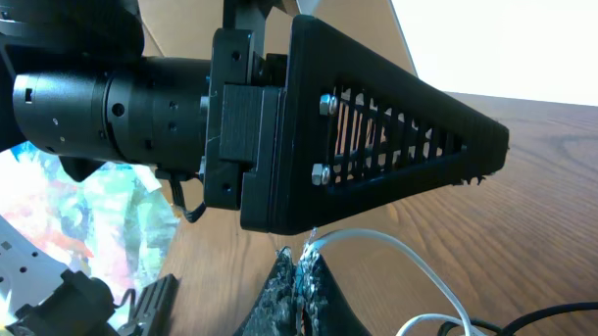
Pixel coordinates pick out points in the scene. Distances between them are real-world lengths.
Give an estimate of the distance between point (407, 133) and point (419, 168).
0.5 in
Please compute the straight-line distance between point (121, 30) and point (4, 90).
2.6 in
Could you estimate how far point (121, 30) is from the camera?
5.3 in
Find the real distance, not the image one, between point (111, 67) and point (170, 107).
1.5 in
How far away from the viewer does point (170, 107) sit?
5.2 in
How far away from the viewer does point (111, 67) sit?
5.6 in
